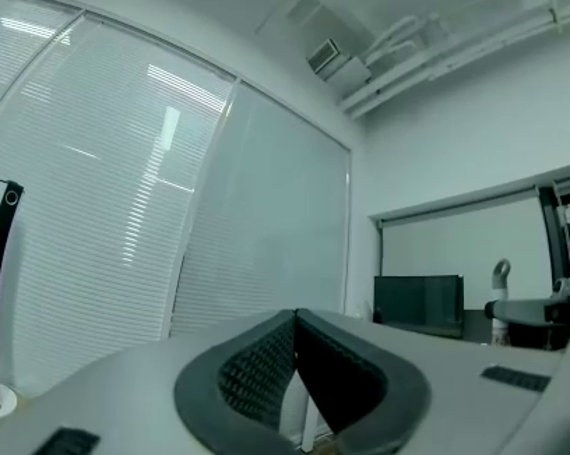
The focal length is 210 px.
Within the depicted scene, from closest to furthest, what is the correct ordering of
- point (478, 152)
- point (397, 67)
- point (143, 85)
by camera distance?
1. point (143, 85)
2. point (478, 152)
3. point (397, 67)

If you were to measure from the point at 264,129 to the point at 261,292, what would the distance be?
0.98 meters

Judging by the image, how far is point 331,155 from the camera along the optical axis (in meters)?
1.58

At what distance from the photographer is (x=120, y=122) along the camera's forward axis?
30.24 inches

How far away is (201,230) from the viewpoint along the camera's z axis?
3.181 ft

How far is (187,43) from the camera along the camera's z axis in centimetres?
95.9

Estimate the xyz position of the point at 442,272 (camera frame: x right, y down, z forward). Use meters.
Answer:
(1.082, 0.330, 1.236)

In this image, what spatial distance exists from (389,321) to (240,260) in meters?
1.01

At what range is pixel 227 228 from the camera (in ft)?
3.43

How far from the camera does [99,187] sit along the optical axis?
28.08 inches

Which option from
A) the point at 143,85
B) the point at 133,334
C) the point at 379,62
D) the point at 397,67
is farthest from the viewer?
the point at 379,62

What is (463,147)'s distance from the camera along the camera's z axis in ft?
3.73

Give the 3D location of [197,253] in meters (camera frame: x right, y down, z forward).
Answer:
(-0.407, 0.123, 0.947)

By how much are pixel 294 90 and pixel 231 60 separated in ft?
1.71

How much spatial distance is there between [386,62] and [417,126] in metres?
0.69

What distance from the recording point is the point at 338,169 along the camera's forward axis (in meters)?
1.61

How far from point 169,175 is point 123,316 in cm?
64.8

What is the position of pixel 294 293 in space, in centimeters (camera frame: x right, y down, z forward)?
(5.2, 39.5, 122.3)

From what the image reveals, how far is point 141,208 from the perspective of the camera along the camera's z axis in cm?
81.7

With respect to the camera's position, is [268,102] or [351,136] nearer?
[268,102]

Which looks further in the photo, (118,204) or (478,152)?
(478,152)

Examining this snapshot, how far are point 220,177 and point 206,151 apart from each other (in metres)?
0.16
